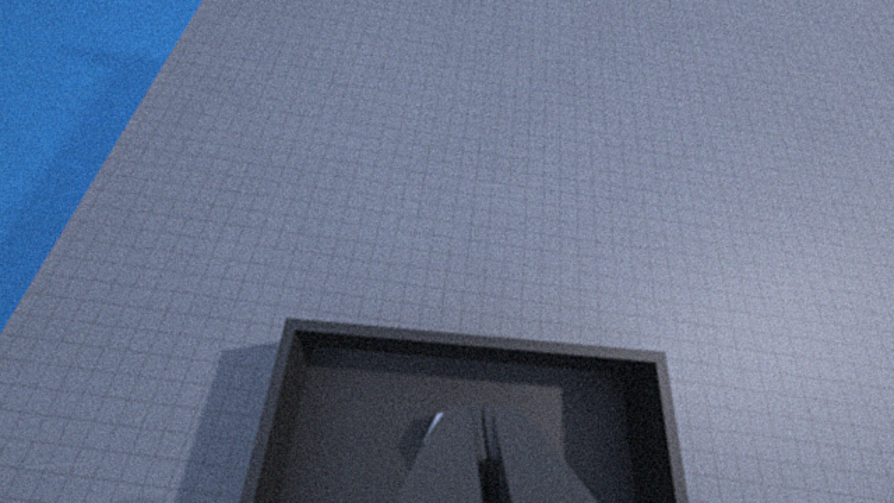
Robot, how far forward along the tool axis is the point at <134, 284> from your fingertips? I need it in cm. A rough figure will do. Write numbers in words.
fourteen centimetres
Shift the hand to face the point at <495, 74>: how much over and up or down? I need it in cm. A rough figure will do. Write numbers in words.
right: three centimetres, up: thirteen centimetres
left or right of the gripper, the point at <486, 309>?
right
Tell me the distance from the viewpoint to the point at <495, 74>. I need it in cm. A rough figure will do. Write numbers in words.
thirty-five centimetres
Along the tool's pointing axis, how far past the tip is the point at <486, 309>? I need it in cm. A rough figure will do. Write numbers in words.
fifteen centimetres
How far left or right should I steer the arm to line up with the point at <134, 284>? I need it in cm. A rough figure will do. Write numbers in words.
left: twenty centimetres
